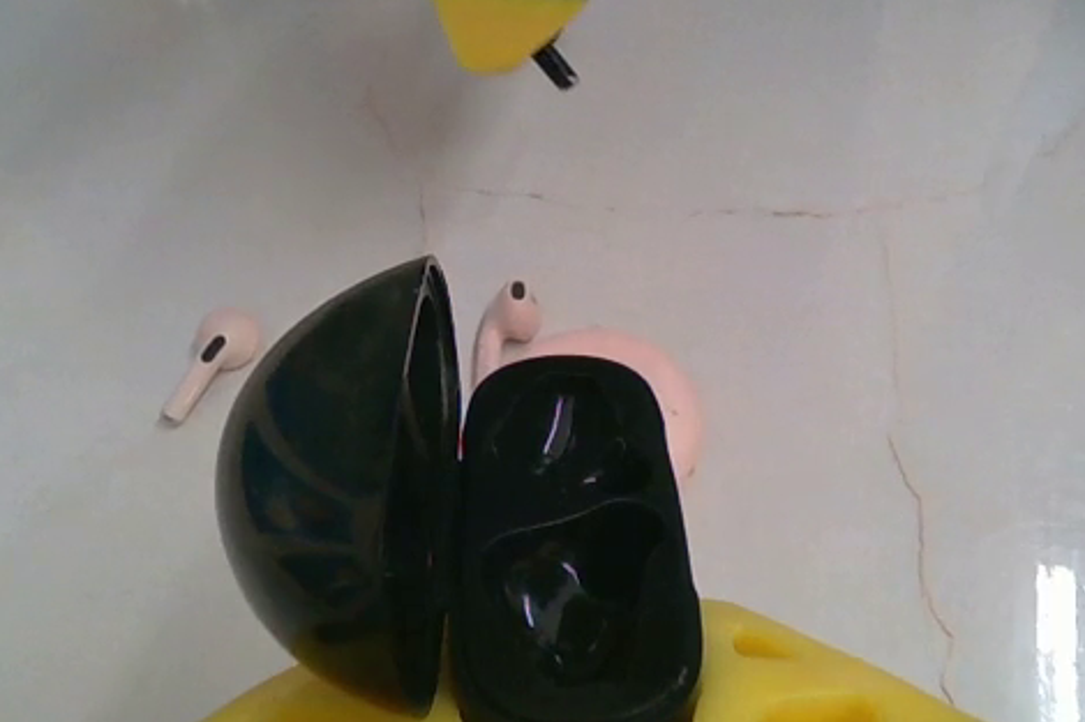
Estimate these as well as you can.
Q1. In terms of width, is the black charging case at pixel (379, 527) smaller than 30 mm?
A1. No

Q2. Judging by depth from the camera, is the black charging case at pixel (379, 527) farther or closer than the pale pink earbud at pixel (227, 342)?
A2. closer

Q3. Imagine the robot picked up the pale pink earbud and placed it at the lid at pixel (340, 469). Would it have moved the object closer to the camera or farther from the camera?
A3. closer

